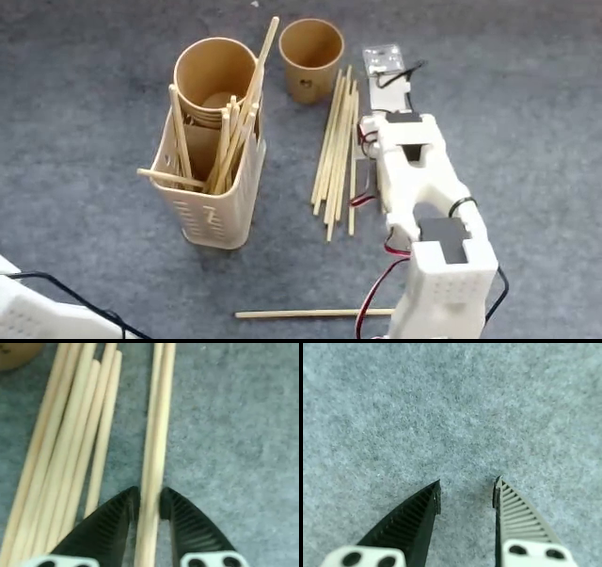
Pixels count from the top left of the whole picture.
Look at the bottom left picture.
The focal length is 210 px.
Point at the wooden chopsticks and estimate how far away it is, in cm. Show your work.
Location: (156, 413)
Edge pixels: (143, 454), (165, 455)
Apparent size = √((165 − 143)² + (455 − 454)²) = 22 px
True size ≈ 1.2 cm
Depth = focal length × true size / apparent size = 210 × 1.2 / 22 = 11.5 cm
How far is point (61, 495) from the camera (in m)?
0.113
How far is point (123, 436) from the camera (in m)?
0.116
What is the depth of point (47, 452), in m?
0.111
